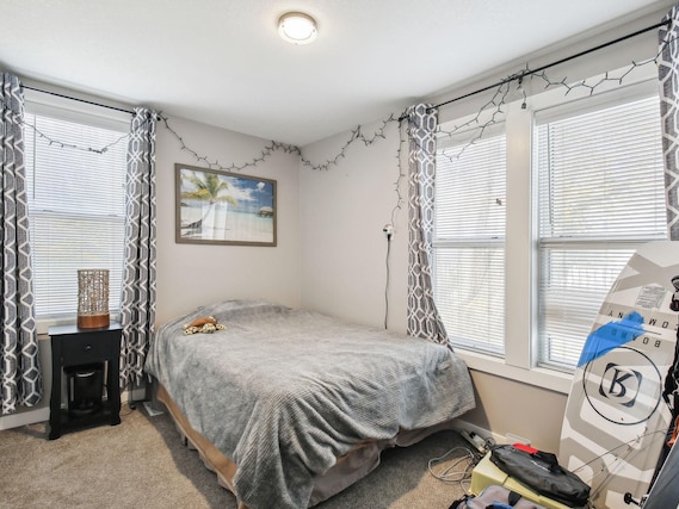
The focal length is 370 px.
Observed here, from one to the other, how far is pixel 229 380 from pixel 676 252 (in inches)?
87.4

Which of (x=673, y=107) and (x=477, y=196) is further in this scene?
(x=477, y=196)

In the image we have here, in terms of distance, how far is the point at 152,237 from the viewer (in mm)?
2911

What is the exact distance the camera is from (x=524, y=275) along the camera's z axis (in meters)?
2.27

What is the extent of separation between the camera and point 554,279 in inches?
89.1

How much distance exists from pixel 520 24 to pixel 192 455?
3.07m

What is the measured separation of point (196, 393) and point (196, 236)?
5.42 ft

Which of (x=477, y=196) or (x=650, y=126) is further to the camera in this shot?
(x=477, y=196)

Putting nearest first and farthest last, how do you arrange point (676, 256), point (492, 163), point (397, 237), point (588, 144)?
point (676, 256), point (588, 144), point (492, 163), point (397, 237)

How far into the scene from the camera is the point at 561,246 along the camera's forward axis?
2225 millimetres

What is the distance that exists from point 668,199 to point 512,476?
58.3 inches

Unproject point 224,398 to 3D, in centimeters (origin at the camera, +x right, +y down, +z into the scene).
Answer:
(-58, 73, 185)

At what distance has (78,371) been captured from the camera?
252cm

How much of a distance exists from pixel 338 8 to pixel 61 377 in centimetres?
280

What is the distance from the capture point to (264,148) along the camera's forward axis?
3791 millimetres

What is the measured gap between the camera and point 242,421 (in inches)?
66.1

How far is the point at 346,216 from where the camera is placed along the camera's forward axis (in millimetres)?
3526

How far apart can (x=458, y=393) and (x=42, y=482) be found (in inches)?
94.7

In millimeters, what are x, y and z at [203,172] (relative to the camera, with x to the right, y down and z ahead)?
(-1258, -761, 3378)

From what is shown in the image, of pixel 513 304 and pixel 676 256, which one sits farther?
pixel 513 304

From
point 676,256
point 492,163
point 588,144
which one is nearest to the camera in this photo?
point 676,256

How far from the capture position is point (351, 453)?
1.90 metres

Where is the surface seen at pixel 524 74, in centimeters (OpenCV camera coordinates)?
(113, -110, 223)
